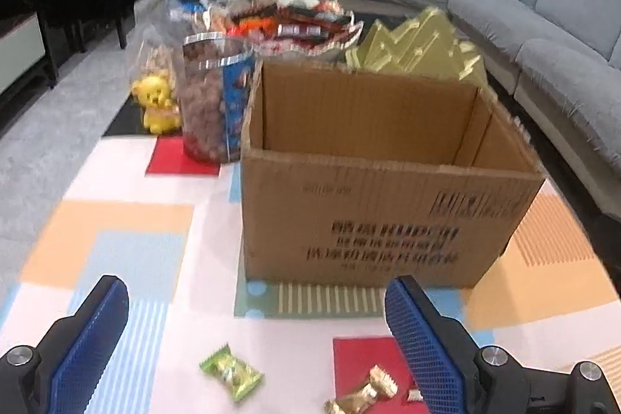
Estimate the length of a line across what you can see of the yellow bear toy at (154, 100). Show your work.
True size ≈ 8.6 cm
Opposite edges: (145, 75), (166, 132)
Size in the image = sqrt((166 - 145)^2 + (132 - 75)^2) = 61 px
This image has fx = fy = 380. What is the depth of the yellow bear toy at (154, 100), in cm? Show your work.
Distance from the camera = focal length * true size / size in the image = 380 * 8.6 / 61 = 53.6 cm
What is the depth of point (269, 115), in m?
0.378
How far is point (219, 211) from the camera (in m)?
0.409
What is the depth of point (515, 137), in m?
0.267
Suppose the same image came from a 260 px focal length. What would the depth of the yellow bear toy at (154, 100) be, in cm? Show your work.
Distance from the camera = focal length * true size / size in the image = 260 * 8.6 / 61 = 36.7 cm
